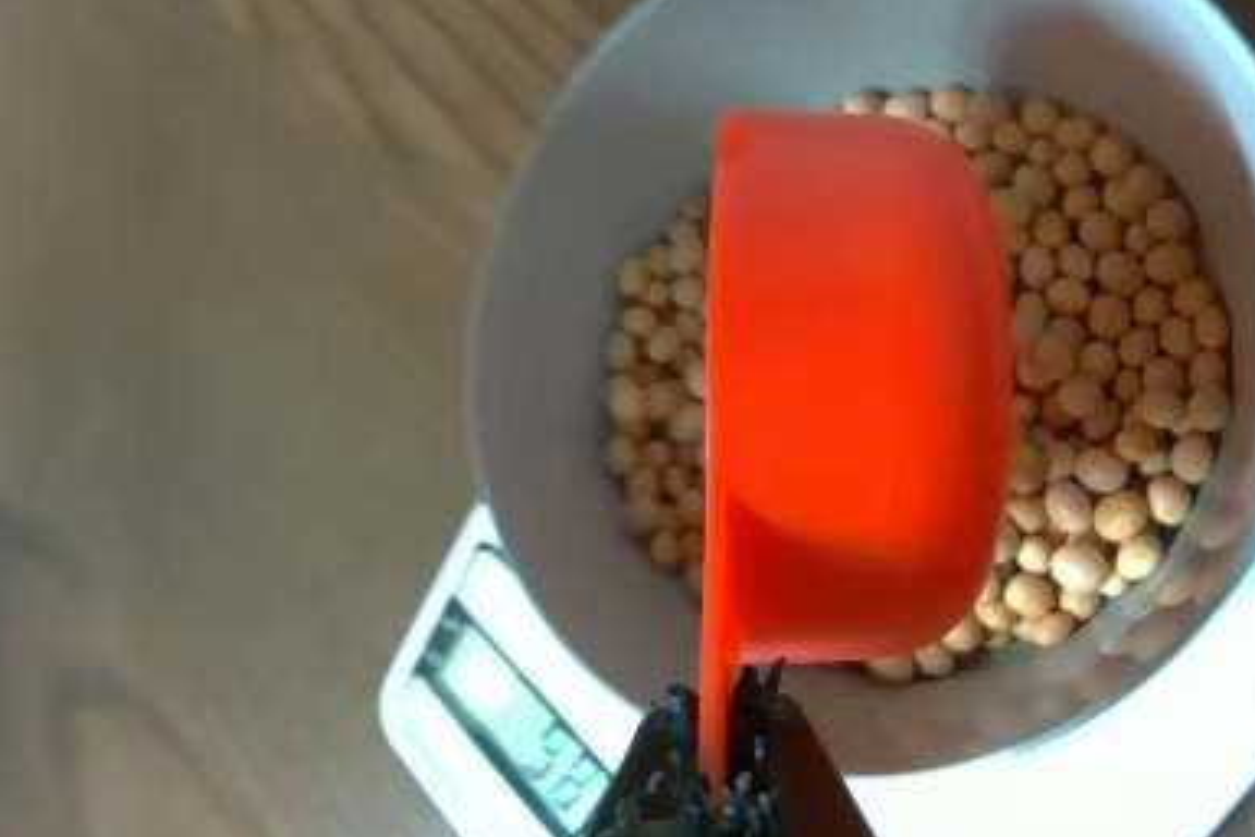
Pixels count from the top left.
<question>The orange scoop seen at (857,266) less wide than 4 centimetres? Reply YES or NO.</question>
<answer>YES</answer>
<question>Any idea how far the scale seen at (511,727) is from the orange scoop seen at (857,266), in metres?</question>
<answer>0.173</answer>
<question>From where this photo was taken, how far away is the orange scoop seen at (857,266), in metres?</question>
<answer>0.098</answer>
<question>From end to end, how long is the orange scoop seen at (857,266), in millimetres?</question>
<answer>54</answer>
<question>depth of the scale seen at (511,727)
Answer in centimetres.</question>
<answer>23.8</answer>
